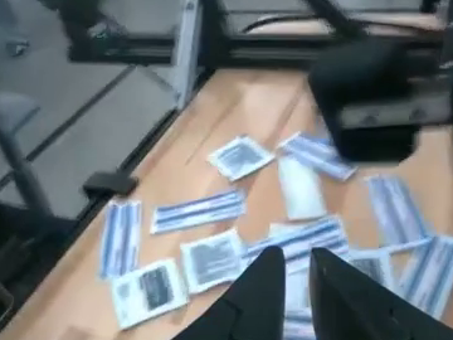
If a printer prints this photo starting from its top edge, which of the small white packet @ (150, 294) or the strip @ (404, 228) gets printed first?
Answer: the strip
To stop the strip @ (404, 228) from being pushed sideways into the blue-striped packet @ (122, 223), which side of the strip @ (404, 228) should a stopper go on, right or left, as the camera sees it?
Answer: left
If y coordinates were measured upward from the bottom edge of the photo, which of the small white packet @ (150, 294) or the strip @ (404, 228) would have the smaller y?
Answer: the small white packet
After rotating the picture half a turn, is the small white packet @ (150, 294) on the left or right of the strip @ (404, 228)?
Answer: right
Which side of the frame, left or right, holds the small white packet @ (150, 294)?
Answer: left
